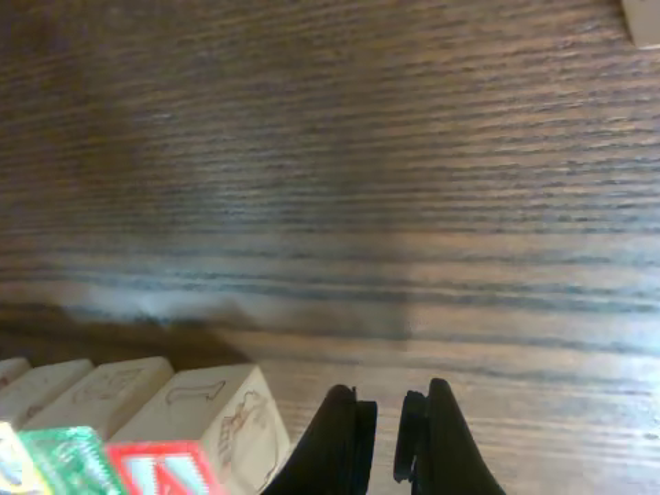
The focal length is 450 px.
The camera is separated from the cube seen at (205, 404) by 11.5 cm.
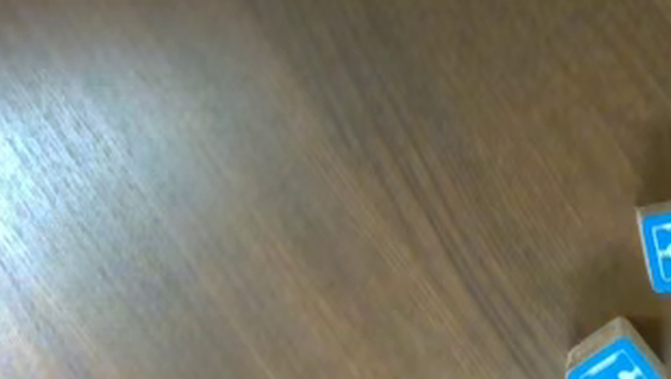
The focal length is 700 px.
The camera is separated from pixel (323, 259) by 33.4 cm.
